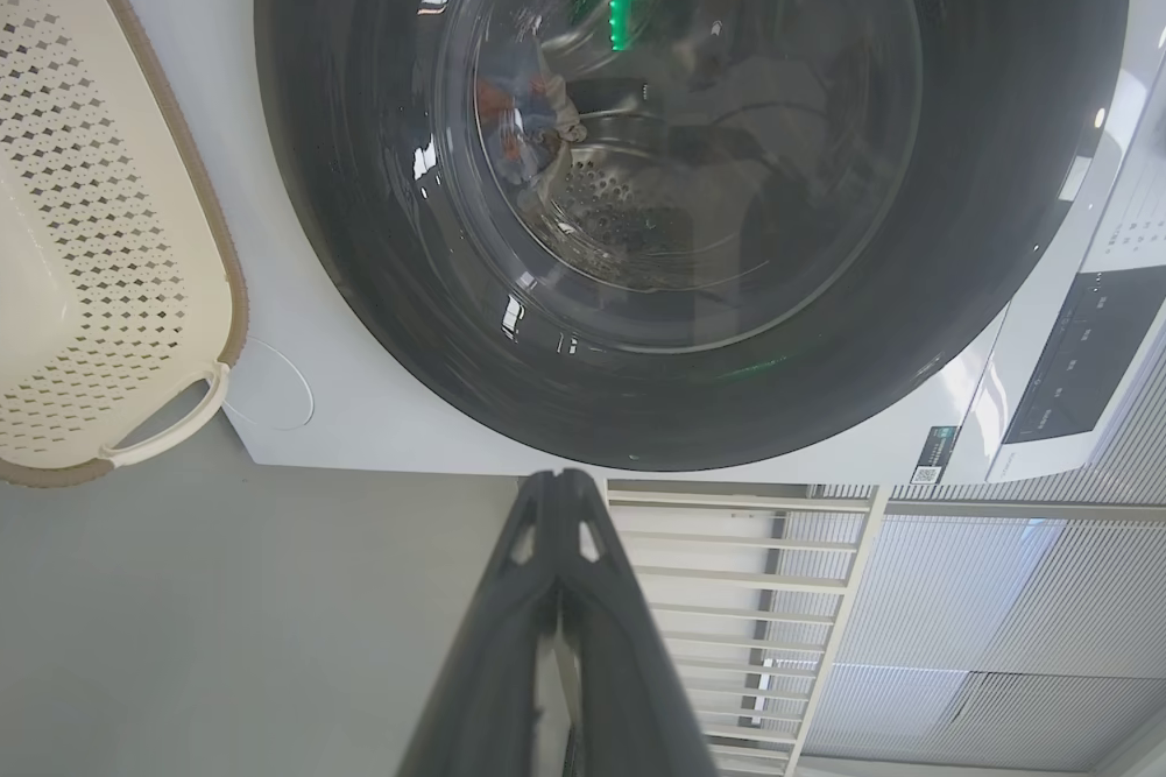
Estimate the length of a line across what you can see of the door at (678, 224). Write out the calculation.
True size ≈ 43.6 cm
Opposite edges: (302, 224), (1060, 224)
Size in pixels = 1060 − 302 = 758 px
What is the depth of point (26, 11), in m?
0.312
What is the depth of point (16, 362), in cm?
39.7
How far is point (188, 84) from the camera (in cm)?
36.0
